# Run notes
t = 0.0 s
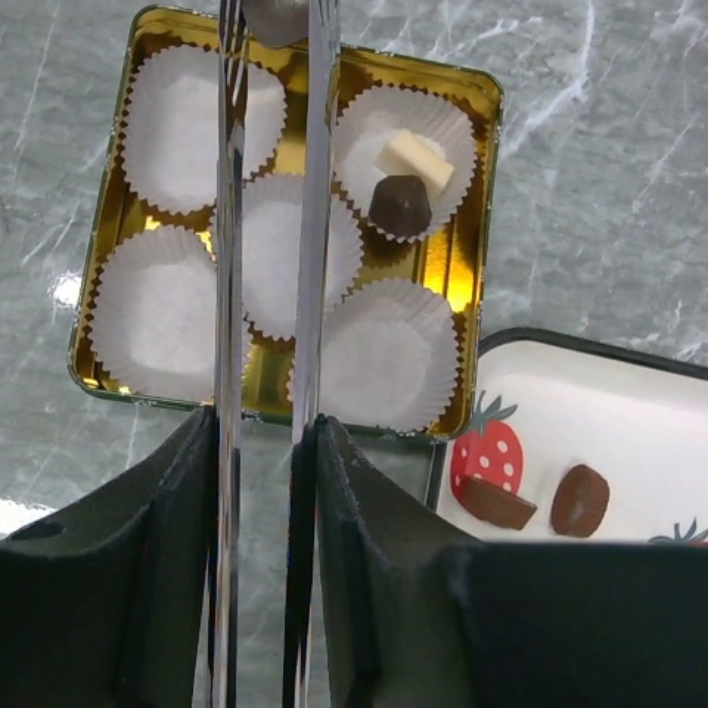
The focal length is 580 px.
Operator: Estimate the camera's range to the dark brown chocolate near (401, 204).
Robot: Depth: 27.7 cm.
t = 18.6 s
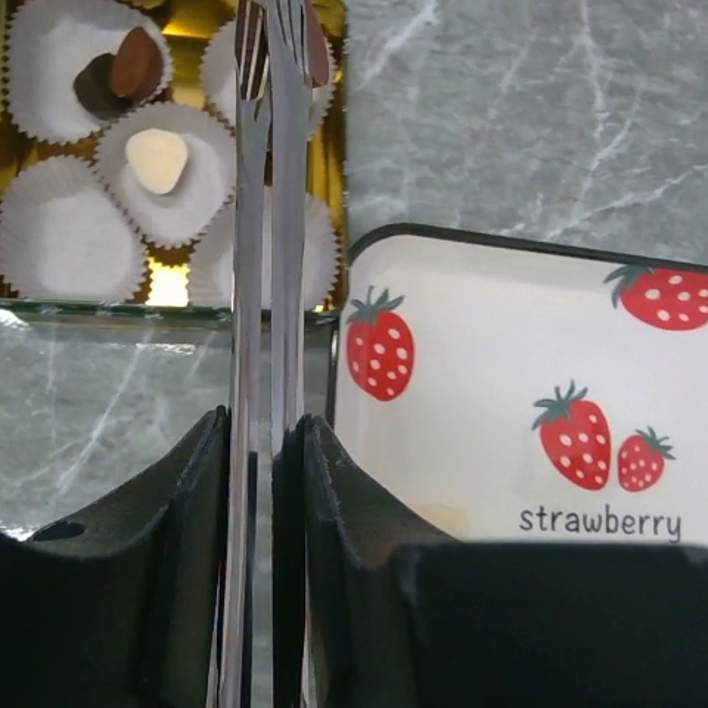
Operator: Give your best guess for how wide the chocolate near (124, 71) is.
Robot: About 2.6 cm.
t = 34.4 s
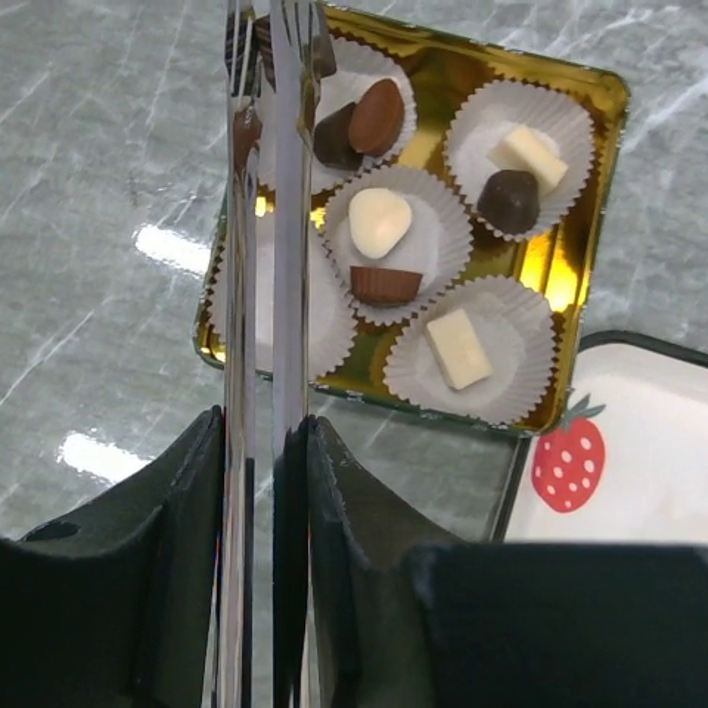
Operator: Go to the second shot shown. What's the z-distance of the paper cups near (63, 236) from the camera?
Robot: I'd say 30.3 cm.
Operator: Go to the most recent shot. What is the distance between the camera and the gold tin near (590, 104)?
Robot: Maybe 27.1 cm.
